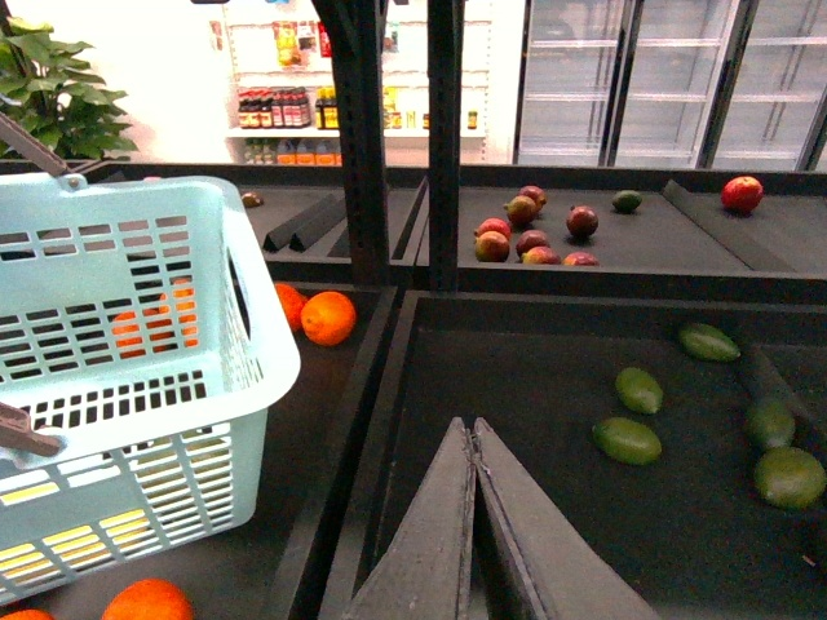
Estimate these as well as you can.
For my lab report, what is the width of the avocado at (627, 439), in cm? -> Approximately 5.6 centimetres
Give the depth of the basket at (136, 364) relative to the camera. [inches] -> Approximately 19.7 inches
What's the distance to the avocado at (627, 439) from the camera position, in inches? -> Approximately 25.8 inches
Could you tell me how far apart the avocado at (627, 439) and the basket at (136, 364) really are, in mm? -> Approximately 577 millimetres
